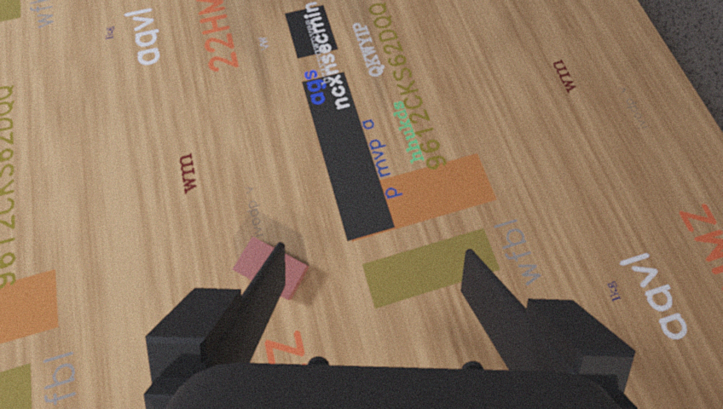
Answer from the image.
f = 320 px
Q: Tell me the distance between the point at (x=597, y=91) and the block at (x=258, y=256).
A: 12.4 in
Q: Could you work out the distance between the point at (x=278, y=235) and the point at (x=51, y=93)?
A: 9.2 in
Q: Let me check the distance from the point at (x=176, y=215) to the point at (x=221, y=93).
A: 4.3 in
Q: For this image, determine the depth of the point at (x=597, y=91).
A: 11.1 in
Q: Which has the lower depth value, the block at (x=258, y=256) or the point at (x=221, y=93)?
A: The block at (x=258, y=256)
Q: How far is the point at (x=61, y=206) from me, looking through this camera?
A: 9.7 in
Q: Kindly provide the distance between the point at (x=61, y=206) and the point at (x=55, y=141).
A: 2.2 in
Q: Please report the distance between the lens and the point at (x=278, y=235).
A: 9.6 in
